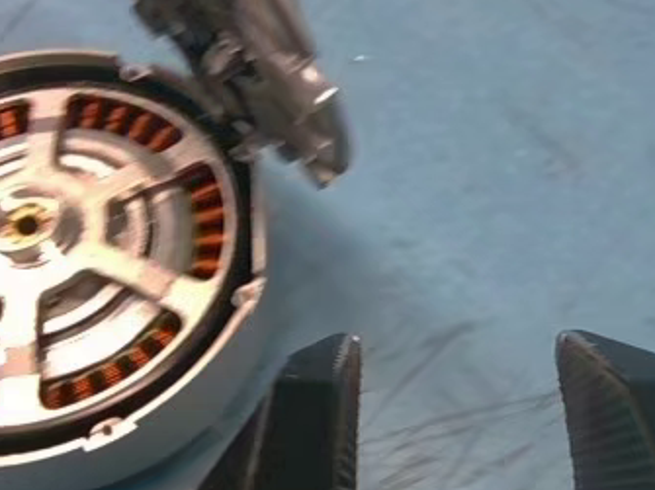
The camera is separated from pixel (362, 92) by two hundred twenty millimetres.
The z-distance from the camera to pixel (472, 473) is one hundred sixty-three millimetres.
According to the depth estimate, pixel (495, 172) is two hundred five millimetres from the camera.
